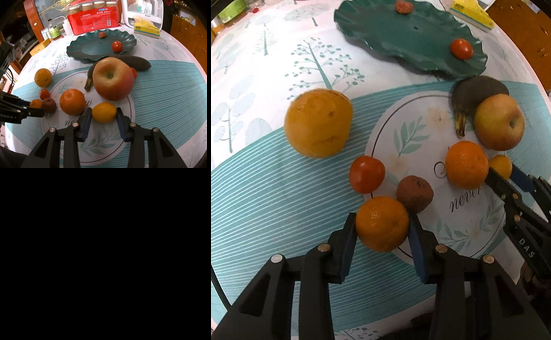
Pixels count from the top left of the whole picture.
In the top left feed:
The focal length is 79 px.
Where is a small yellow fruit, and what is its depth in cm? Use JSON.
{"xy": [103, 112], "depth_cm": 10.1}
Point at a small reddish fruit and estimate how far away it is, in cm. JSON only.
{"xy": [102, 35], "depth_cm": 25.8}
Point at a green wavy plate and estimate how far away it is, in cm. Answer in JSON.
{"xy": [78, 47], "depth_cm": 25.3}
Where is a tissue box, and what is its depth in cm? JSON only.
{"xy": [147, 30], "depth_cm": 25.7}
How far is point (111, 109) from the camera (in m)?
0.103
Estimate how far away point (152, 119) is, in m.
0.110
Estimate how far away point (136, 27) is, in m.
0.265
